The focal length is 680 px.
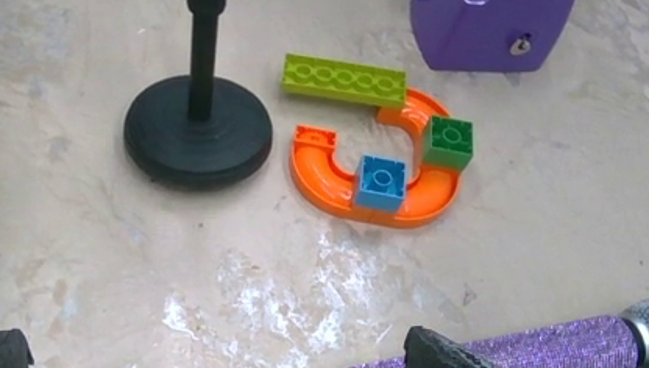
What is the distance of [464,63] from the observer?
1.996 ft

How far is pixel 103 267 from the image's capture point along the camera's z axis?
44.0cm

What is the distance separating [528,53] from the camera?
614 mm

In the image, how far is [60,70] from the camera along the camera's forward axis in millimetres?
527

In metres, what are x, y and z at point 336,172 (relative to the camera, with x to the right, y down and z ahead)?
(0.007, -0.007, 0.509)

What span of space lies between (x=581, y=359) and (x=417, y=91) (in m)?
0.254

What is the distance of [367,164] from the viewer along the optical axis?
49.5 cm

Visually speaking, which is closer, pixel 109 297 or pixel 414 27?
pixel 109 297

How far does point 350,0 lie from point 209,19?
0.240 m

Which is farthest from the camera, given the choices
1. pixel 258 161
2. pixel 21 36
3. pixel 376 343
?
pixel 21 36

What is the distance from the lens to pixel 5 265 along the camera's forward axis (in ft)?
1.395

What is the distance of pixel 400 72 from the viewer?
558 millimetres

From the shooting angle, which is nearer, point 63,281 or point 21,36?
point 63,281

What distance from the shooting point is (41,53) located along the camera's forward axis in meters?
0.533

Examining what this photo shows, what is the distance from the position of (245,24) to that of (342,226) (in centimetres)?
20.9

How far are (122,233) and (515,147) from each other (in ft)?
1.052

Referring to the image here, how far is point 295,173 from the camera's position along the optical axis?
20.00 inches

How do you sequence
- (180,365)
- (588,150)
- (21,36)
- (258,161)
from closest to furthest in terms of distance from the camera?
1. (180,365)
2. (258,161)
3. (21,36)
4. (588,150)

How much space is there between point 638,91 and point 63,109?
1.604 ft

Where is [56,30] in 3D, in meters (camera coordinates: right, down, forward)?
(-0.222, -0.127, 0.550)

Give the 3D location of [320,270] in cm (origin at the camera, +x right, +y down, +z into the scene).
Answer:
(-0.4, 6.1, 47.6)

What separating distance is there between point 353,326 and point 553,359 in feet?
0.407
